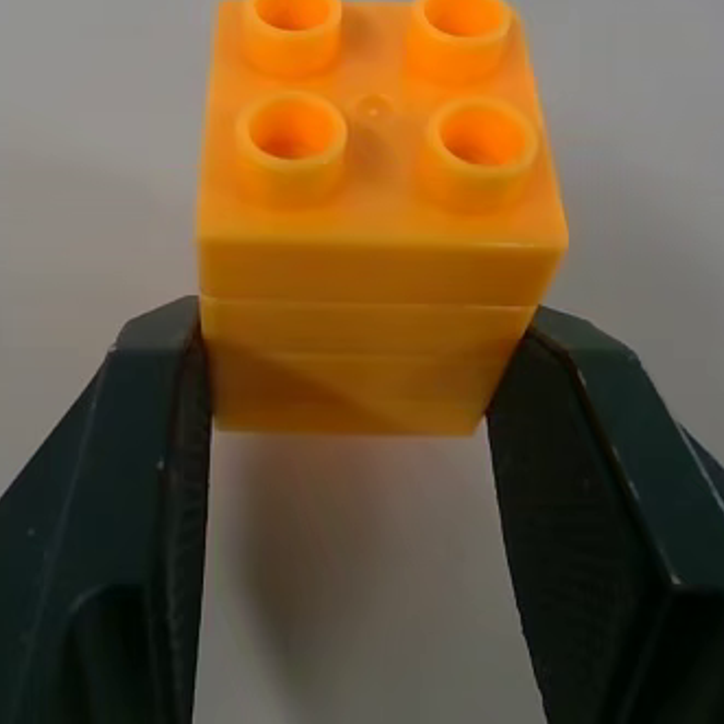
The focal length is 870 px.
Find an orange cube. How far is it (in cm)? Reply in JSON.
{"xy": [377, 213], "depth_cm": 7.6}
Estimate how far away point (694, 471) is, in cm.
6.5
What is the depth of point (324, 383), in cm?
9.2
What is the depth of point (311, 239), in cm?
7.5
